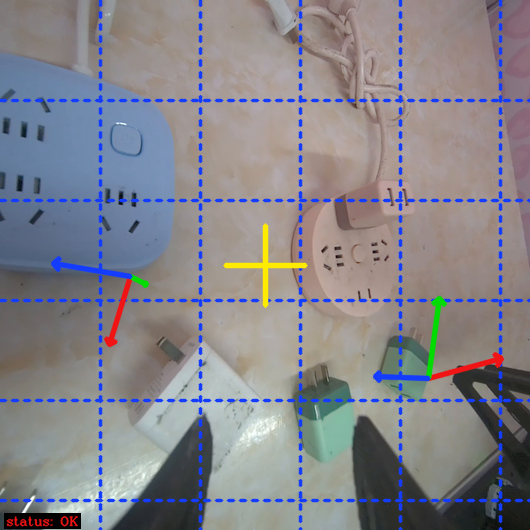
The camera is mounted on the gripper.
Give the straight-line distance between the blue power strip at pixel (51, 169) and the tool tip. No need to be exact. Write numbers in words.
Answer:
fifteen centimetres
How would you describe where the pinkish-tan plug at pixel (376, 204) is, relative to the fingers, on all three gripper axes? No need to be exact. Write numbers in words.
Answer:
right by seven centimetres / up by three centimetres / forward by fourteen centimetres
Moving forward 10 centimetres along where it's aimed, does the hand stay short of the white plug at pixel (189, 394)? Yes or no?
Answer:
no
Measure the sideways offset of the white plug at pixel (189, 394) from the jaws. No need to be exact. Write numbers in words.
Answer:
left by five centimetres
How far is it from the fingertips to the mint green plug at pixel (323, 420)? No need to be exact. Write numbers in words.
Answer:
fourteen centimetres
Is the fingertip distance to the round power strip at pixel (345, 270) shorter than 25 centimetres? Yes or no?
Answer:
yes
